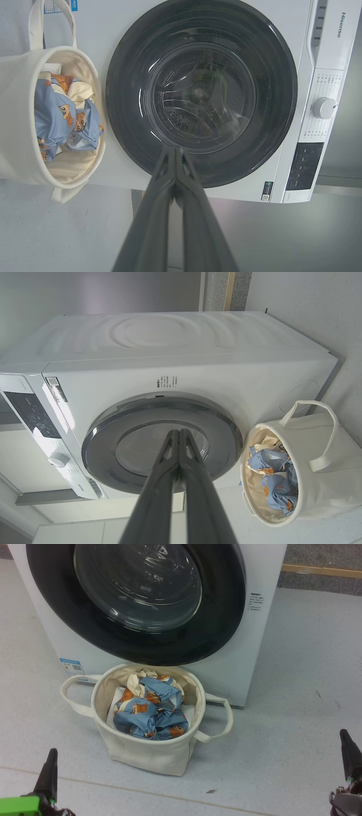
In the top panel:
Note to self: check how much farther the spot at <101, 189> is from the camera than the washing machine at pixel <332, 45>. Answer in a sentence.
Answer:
The spot at <101, 189> sits deeper in the scene than the washing machine at pixel <332, 45>, by 529 millimetres.
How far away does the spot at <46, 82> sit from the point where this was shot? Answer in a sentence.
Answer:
The image puts the spot at <46, 82> at a depth of 347 millimetres.
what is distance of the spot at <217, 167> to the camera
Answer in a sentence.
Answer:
The distance from the camera to the spot at <217, 167> is 529 millimetres.
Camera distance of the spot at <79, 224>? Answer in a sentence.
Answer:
The range from the camera to the spot at <79, 224> is 791 millimetres.
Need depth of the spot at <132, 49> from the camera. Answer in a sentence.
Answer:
Relative to the camera, the spot at <132, 49> sits at a depth of 449 millimetres.
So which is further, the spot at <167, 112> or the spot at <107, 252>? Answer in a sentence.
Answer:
Measured from the camera, the farther of the spot at <167, 112> and the spot at <107, 252> is the spot at <107, 252>.
